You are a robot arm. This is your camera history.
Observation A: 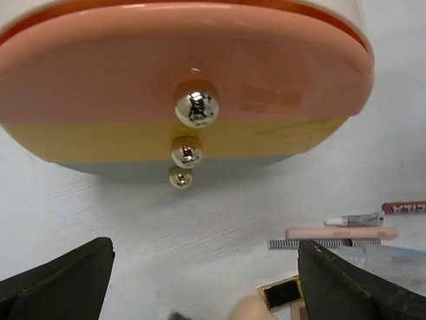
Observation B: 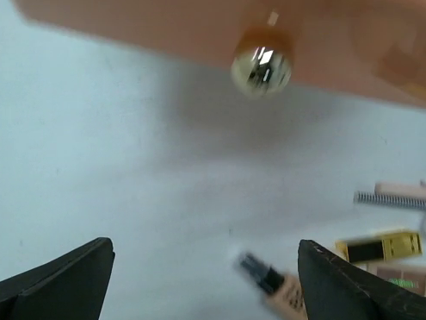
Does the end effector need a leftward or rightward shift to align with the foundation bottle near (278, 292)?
Right
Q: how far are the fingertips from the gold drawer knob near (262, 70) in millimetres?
75mm
